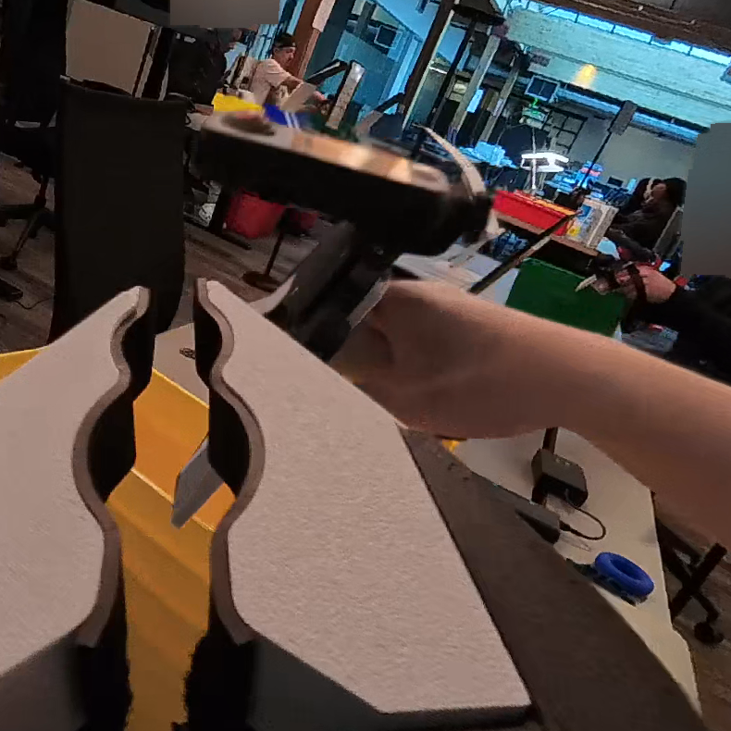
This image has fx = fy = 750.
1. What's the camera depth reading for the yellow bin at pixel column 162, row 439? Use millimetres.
466 millimetres
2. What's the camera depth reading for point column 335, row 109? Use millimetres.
4930 millimetres
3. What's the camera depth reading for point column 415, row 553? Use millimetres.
82 millimetres
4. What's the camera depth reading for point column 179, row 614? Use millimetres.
372 millimetres
